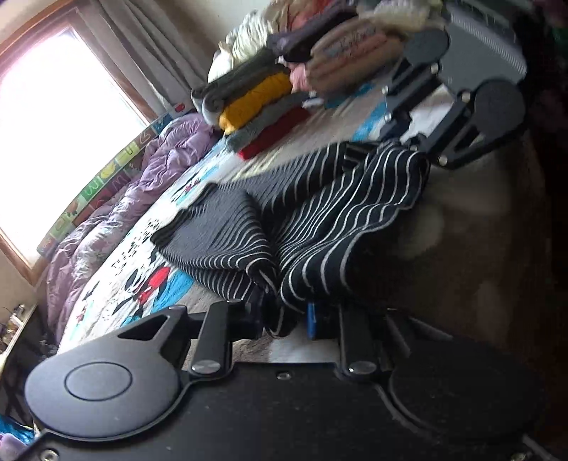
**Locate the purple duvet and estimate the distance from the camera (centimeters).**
[117, 209], 135 cm

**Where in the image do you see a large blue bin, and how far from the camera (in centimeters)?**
Not in this picture.

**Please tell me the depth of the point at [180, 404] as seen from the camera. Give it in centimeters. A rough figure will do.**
5 cm.

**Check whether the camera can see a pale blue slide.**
No.

